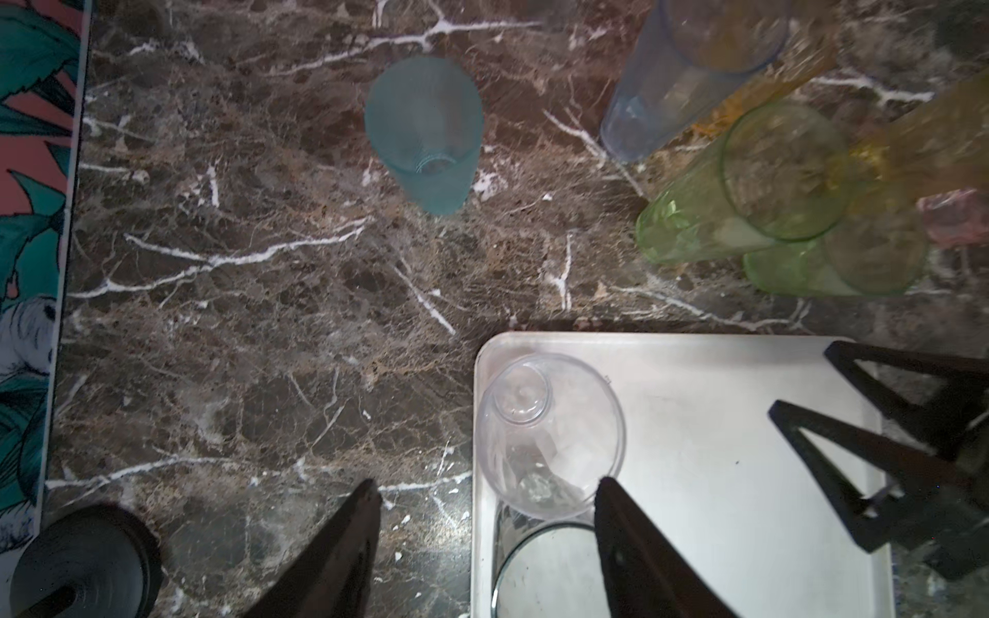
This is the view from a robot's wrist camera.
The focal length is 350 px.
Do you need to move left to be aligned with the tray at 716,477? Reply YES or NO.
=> NO
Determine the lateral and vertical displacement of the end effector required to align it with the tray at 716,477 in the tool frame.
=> right: 217 mm / down: 199 mm
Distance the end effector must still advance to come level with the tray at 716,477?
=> 158 mm
